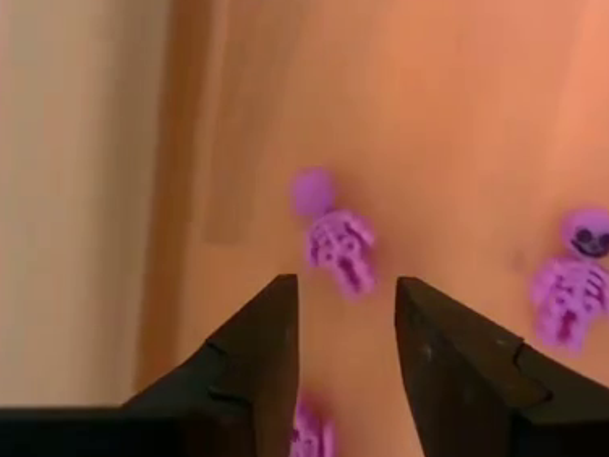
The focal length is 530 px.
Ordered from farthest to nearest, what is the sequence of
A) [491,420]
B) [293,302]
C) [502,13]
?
[502,13]
[293,302]
[491,420]

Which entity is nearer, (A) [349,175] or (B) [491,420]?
(B) [491,420]

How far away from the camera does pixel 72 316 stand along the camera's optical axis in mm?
132

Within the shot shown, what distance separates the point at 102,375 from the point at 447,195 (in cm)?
10.2

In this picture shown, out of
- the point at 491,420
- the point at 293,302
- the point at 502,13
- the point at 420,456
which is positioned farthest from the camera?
the point at 420,456

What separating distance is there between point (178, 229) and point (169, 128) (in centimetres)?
3.0

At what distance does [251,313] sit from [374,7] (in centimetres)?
8.8

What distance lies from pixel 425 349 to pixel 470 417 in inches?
0.67

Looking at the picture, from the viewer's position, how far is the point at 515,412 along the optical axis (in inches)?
2.34

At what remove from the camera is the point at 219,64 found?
14.3 cm

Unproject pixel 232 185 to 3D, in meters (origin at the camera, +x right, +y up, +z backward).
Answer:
(-0.020, 0.012, -0.148)

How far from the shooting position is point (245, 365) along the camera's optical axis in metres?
0.068

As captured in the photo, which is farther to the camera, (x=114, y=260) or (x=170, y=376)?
(x=114, y=260)

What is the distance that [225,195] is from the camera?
0.149m

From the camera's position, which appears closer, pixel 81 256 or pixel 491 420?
pixel 491 420

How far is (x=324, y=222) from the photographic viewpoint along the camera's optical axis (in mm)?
134

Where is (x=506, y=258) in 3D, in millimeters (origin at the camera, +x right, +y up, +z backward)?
(52, -8, -135)

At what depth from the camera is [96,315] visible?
0.135 metres

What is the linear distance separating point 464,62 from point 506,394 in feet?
0.301

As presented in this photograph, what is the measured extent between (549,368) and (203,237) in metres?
0.106

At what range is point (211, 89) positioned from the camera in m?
0.144

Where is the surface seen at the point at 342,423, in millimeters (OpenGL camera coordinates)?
(11, -57, -155)

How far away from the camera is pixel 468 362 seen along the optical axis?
71 millimetres
